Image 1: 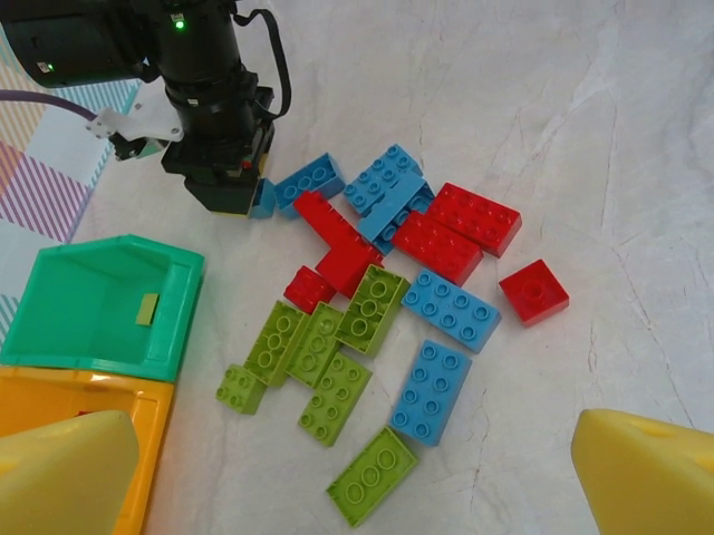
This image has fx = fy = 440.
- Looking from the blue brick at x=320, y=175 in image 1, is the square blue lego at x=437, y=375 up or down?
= down
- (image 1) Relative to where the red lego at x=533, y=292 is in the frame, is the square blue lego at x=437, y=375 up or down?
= down
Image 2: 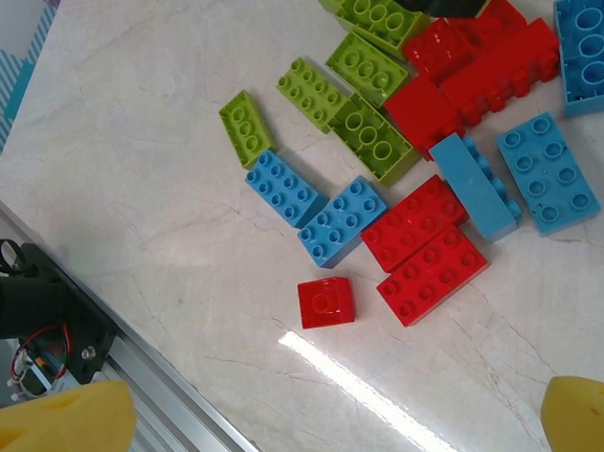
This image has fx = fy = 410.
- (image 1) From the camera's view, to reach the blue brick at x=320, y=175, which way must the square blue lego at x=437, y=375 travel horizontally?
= left
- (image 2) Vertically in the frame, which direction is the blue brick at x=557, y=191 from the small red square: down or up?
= up
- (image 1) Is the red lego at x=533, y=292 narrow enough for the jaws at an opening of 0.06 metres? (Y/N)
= Y
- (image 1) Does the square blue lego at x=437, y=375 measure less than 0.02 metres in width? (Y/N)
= N
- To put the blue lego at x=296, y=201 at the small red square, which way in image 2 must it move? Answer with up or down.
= down
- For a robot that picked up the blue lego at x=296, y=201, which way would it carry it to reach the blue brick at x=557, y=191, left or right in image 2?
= right
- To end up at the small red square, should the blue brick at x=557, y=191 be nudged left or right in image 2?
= left
